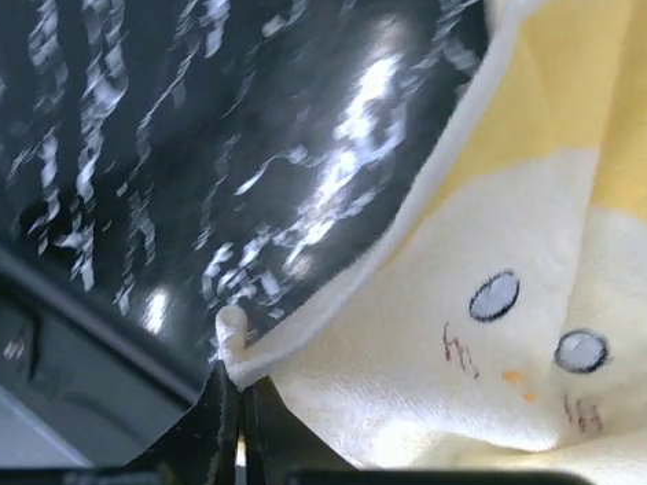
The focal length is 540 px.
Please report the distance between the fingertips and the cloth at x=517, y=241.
Around 13 cm, I'd say.
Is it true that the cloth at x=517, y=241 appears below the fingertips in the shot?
No.
